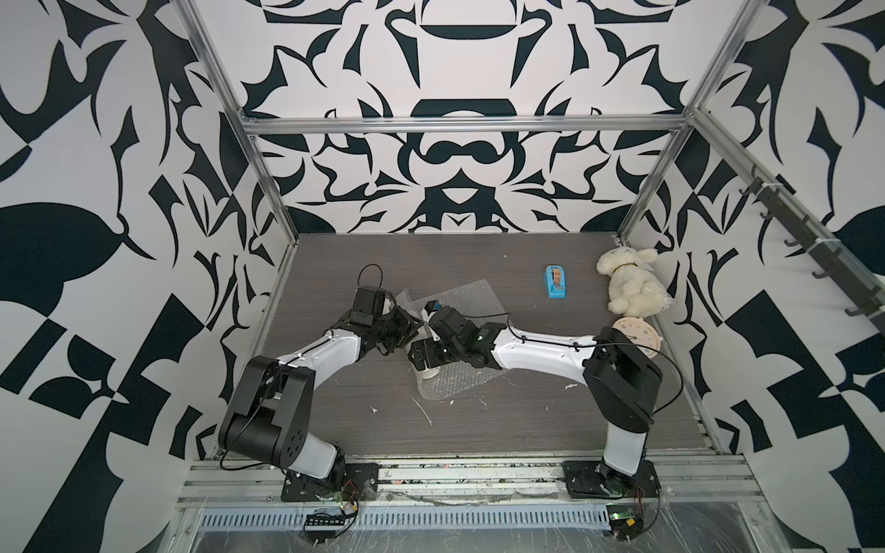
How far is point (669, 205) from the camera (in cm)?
103.1
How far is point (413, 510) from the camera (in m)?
0.723
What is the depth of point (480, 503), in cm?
72.9
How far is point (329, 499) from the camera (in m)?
0.720
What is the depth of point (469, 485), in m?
0.758
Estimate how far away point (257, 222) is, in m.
1.057
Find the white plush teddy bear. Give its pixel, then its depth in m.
(637, 290), 0.956 m
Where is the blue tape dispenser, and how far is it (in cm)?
(555, 275), 106.4 cm
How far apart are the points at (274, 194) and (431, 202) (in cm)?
49.8
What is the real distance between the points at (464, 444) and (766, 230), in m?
0.796
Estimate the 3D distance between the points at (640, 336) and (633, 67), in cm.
68.6
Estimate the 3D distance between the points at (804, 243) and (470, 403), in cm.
73.0
